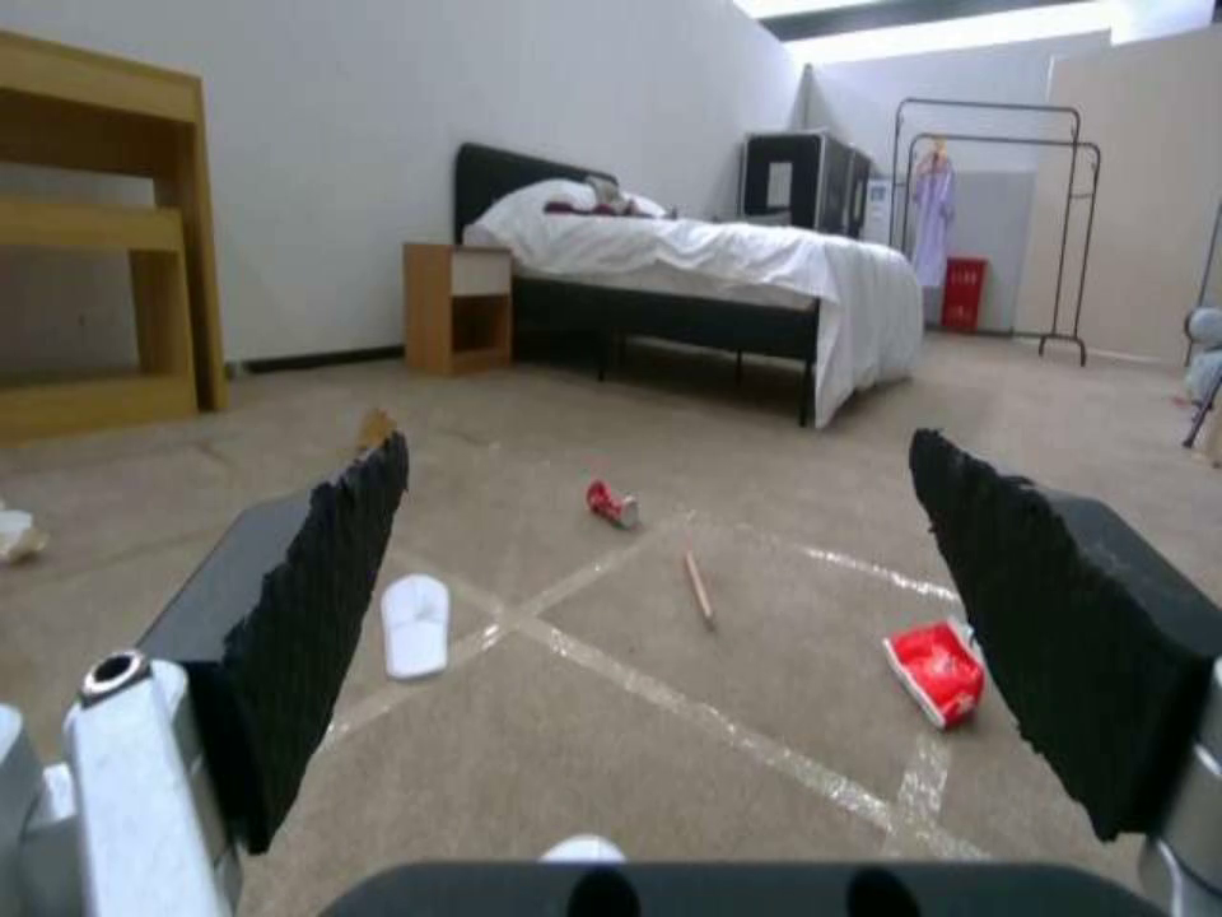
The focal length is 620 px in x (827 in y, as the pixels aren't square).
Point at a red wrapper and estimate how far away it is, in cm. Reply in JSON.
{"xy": [936, 660], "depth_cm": 91.0}
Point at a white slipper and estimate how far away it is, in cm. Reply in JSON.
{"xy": [414, 603], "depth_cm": 103.6}
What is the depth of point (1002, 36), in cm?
574.4
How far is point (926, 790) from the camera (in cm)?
74.1
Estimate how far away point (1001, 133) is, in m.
5.543
